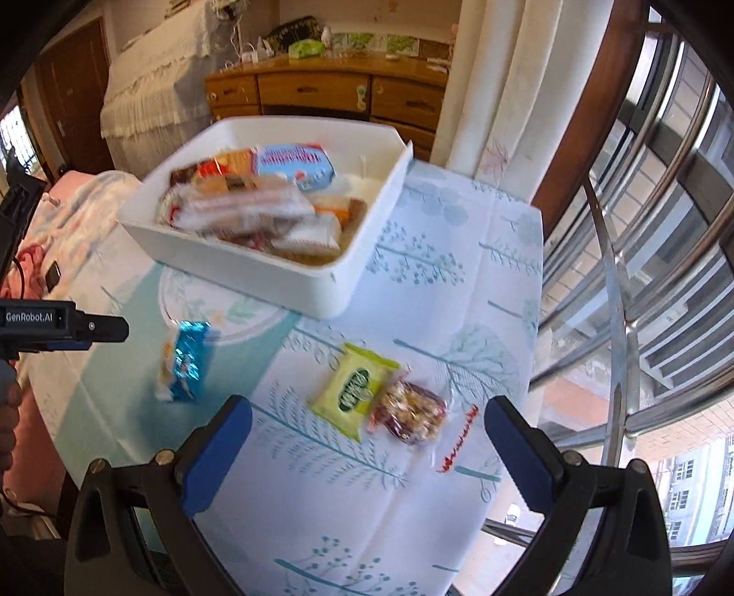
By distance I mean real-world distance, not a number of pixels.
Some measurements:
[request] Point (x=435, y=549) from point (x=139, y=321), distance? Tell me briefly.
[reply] Point (x=139, y=321) lies at a distance from point (x=435, y=549) of about 37.9cm.
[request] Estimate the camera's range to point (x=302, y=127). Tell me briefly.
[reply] The camera depth at point (x=302, y=127) is 32.0cm.
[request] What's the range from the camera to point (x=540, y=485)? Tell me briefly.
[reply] The distance between the lens and point (x=540, y=485) is 6.1cm.
